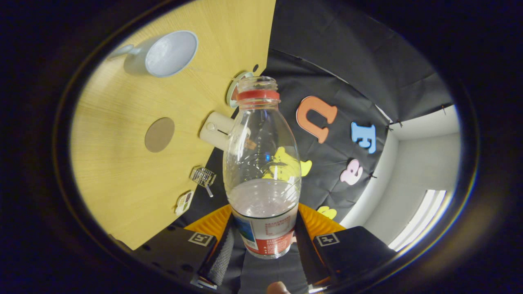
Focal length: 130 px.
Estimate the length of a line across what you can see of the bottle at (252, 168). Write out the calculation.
True size ~ 6.0 cm
Edges: (222, 171), (300, 164)
Size in the image = sqrt((300 - 222)**2 + (171 - 164)**2) = 78 px
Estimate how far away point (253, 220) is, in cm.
9.0
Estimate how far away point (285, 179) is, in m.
0.09
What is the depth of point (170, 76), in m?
0.10
